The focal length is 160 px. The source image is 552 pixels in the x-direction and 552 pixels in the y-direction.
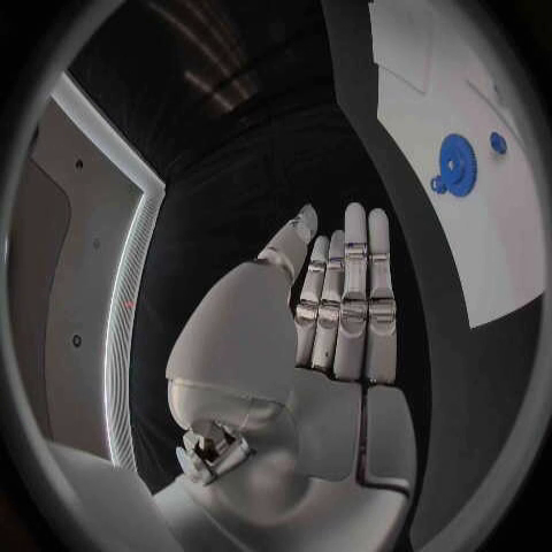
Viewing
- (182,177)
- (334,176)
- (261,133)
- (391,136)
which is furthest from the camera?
(182,177)

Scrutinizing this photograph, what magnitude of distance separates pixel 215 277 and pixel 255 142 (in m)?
0.81

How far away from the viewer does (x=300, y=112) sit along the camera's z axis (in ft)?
2.83

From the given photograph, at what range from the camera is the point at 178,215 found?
1132 mm

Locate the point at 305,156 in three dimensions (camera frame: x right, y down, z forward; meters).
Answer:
(0.155, -0.534, 0.758)

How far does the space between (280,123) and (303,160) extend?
41.3 cm

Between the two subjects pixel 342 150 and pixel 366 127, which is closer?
pixel 366 127

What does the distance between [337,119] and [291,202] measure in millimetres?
592

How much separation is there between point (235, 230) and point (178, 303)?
53.3 centimetres

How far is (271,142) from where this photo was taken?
0.89 meters

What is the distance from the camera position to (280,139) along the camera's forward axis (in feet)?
2.83

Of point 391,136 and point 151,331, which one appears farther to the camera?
point 151,331

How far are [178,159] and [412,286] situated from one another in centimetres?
192.3

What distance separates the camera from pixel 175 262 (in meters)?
0.99

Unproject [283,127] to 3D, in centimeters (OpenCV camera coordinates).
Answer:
(4.2, -82.9, 88.3)

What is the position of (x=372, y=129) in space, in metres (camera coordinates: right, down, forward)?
(0.234, -0.293, 0.276)

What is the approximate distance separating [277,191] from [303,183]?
137 mm

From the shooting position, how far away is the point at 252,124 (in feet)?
3.14

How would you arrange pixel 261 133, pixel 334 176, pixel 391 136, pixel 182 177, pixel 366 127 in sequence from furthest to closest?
pixel 182 177 > pixel 261 133 > pixel 334 176 > pixel 366 127 > pixel 391 136

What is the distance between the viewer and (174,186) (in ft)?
4.39

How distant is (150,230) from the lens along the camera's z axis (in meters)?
1.29

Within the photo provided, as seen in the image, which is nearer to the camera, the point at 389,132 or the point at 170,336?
the point at 389,132

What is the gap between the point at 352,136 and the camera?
67.7cm
